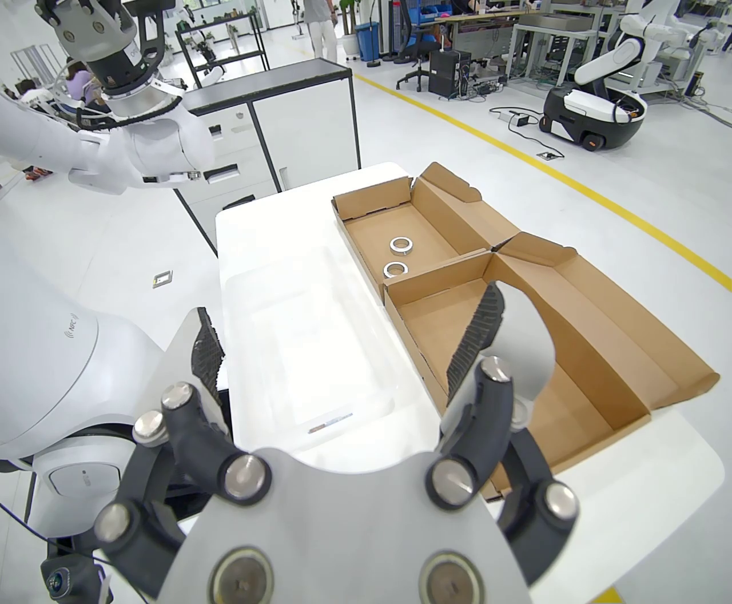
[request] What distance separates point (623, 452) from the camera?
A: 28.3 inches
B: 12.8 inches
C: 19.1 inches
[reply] B
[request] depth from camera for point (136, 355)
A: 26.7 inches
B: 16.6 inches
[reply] B
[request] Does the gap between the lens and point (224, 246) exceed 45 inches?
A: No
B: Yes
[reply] A
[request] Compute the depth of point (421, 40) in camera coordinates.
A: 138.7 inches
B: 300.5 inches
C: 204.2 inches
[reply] A
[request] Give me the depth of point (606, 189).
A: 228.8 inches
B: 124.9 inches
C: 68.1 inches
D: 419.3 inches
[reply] C
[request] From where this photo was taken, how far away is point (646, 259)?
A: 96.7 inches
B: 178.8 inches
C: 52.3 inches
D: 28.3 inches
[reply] C
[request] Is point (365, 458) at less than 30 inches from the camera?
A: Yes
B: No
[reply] A
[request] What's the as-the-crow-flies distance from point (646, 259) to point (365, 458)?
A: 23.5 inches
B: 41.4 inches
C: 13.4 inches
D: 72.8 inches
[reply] D
